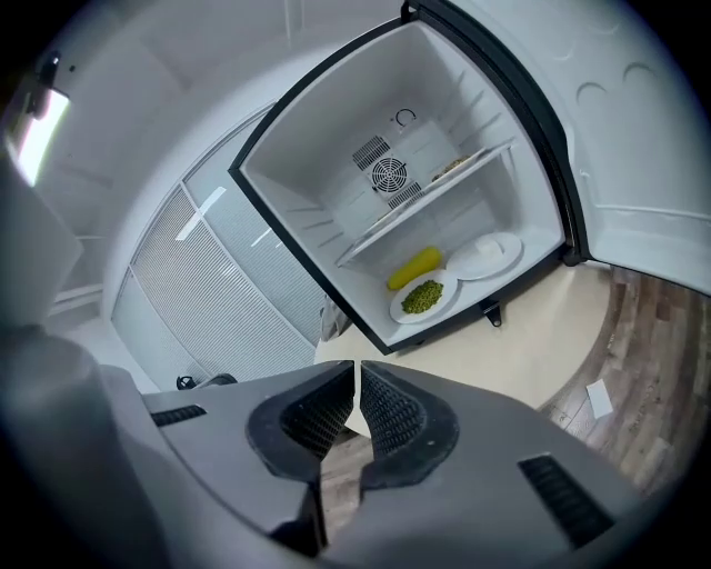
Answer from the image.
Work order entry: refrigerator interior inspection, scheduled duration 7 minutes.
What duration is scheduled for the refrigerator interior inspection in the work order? 7 minutes
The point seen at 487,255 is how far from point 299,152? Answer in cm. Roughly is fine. 41 cm
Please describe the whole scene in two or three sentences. A gripper with dark, textured jaws faces an open refrigerator with a white interior and a dark frame, which stands on a pale surface with a rounded edge. Inside, a plate of small green pieces, a yellow object and another white plate rest below a shelf. Partitioned panels with a striped appearance stand to the left, and a wood-patterned floor is visible to the right.
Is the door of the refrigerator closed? No, the refrigerator door is not closed.
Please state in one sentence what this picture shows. The picture shows a wide-angle view past the jaws of a gripper towards an open, compact refrigerator containing several items.
